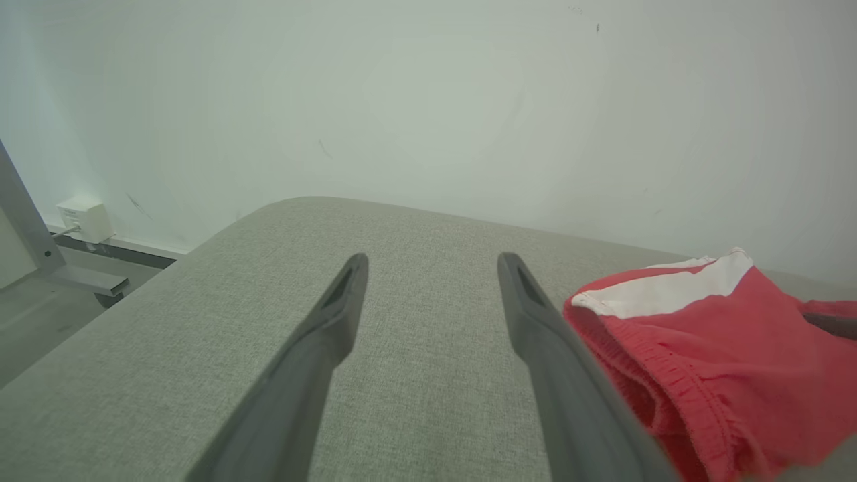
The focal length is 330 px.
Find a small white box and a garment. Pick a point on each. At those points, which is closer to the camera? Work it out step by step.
Small white box: at (82, 209), depth ≈ 68.7 cm
Garment: at (733, 377), depth ≈ 15.8 cm
Comparison: 15.8 < 68.7
Closer to the camera: garment
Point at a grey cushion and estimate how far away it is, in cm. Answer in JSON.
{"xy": [114, 410], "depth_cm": 17.7}
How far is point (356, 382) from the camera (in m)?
0.199
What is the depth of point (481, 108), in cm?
49.0
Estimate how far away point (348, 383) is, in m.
0.198
